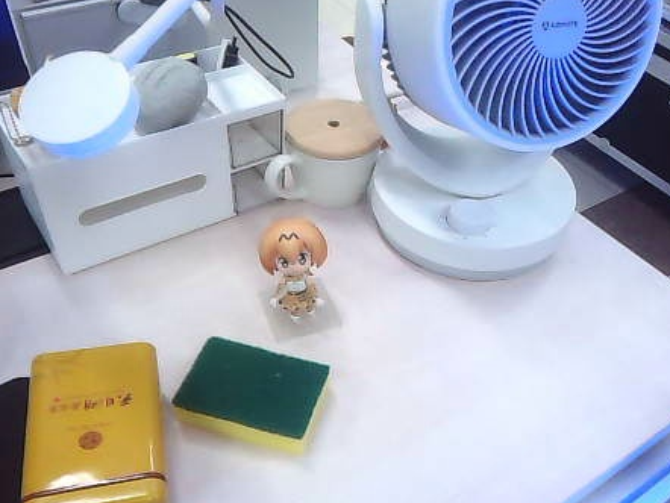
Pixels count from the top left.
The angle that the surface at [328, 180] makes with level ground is 83°.
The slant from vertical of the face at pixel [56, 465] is 88°.
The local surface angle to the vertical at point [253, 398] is 89°.
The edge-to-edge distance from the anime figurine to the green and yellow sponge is 4.8 centimeters.
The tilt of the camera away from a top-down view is 47°.
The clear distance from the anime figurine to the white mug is 12.4 centimeters.
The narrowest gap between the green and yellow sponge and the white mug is 19.2 centimeters.
